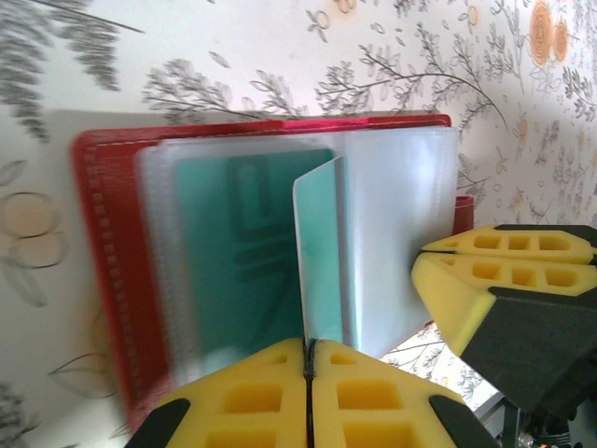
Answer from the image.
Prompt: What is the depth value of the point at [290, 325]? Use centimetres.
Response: It's 11.5 centimetres away.

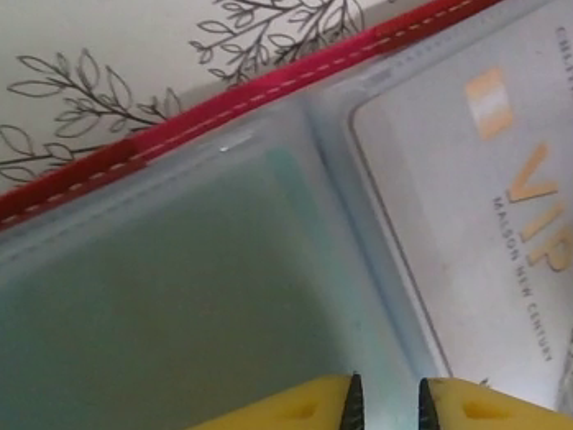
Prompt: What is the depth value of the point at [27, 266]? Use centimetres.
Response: It's 8.9 centimetres away.

